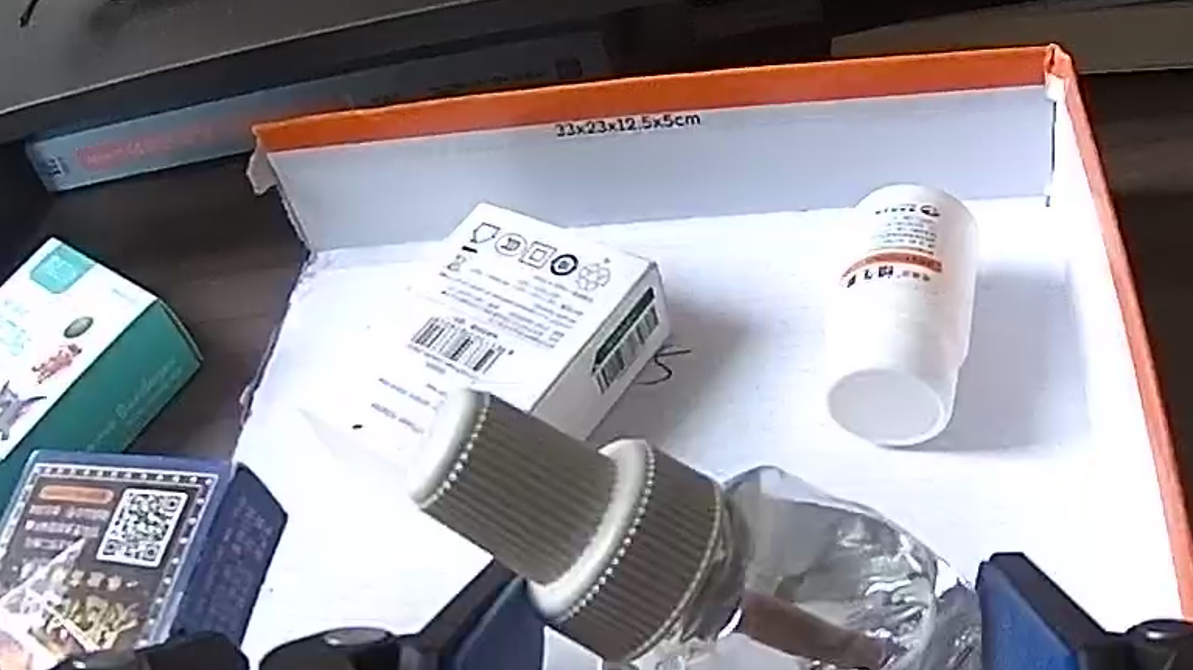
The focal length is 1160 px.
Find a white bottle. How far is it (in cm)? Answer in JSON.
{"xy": [896, 331], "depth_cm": 25.1}
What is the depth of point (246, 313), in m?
0.334
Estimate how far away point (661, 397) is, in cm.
28.4
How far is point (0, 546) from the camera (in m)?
0.185
